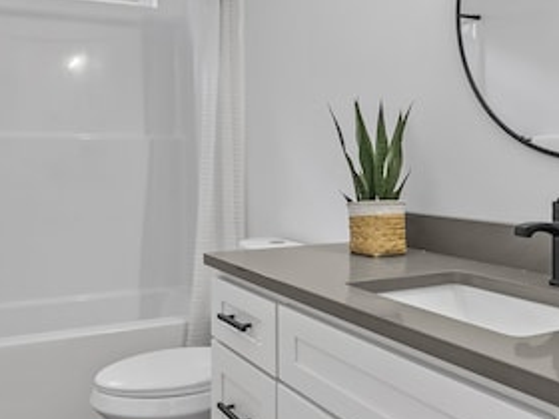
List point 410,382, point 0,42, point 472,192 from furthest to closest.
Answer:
point 0,42 → point 472,192 → point 410,382

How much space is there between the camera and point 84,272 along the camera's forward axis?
3.40 metres

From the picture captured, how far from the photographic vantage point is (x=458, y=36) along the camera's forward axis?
5.45ft

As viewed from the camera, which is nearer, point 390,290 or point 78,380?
point 390,290

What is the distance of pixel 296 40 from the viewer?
7.88 feet

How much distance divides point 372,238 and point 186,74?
2.20m

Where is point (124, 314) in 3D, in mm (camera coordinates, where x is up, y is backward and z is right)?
(-567, -3498, -837)

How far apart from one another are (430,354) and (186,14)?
9.93 feet

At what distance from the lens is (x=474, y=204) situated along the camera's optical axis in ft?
5.36

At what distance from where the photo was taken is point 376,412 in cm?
107

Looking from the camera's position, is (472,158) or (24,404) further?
(24,404)

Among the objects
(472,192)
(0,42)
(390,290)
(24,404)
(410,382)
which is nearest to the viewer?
(410,382)

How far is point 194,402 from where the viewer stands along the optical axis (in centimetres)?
204

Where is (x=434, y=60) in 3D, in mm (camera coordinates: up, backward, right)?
(406, -1749, 423)

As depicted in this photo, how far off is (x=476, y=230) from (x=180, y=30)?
247 cm

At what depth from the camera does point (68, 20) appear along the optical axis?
3.31 metres

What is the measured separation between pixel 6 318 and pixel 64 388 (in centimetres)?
79

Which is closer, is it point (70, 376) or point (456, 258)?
point (456, 258)

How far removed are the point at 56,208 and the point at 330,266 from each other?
2182 millimetres

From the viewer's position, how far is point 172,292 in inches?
143

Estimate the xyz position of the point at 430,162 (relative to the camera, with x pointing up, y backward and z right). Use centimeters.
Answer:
(13, -177, 42)

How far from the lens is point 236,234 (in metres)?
2.81

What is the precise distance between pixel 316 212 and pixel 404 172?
494 millimetres
